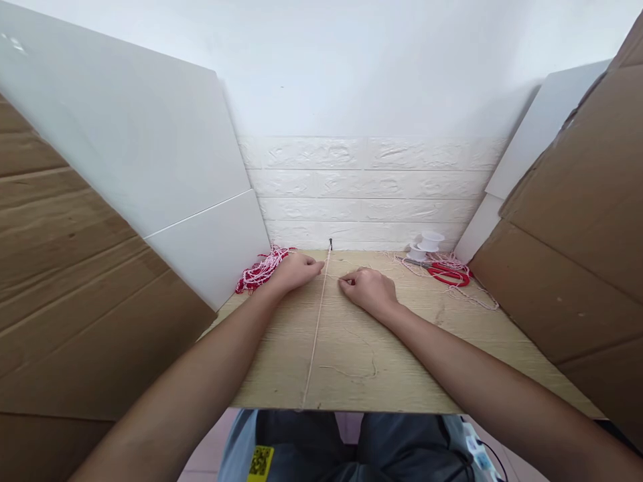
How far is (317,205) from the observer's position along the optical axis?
48.1 centimetres

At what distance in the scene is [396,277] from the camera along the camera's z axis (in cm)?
45.7

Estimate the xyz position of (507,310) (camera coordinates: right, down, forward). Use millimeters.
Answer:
(336, 167, 349)

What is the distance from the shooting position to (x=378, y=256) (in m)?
0.535

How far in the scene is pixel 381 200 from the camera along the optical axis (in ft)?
1.488

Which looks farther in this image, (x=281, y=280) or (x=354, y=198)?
(x=354, y=198)

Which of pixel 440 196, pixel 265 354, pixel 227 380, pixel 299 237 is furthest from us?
pixel 299 237

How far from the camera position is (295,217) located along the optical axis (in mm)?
513

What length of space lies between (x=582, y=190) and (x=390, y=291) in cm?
31.6

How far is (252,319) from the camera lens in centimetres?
31.9

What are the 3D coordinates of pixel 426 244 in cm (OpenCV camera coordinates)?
(25.7, 1.2, 49.0)

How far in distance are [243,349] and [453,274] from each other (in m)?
0.440

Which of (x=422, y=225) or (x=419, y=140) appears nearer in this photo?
(x=419, y=140)

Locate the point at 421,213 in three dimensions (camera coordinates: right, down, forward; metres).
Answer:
(0.232, -0.084, 0.467)

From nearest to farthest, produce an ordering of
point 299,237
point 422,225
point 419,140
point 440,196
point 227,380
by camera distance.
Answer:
point 227,380 → point 419,140 → point 440,196 → point 422,225 → point 299,237

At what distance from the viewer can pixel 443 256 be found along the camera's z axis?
0.508 meters

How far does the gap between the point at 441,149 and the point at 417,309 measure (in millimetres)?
393

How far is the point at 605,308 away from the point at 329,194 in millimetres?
465

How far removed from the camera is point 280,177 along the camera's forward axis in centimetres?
44.2

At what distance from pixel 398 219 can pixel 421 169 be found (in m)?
0.147

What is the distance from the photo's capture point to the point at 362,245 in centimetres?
55.5

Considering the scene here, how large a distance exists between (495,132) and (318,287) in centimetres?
49.9
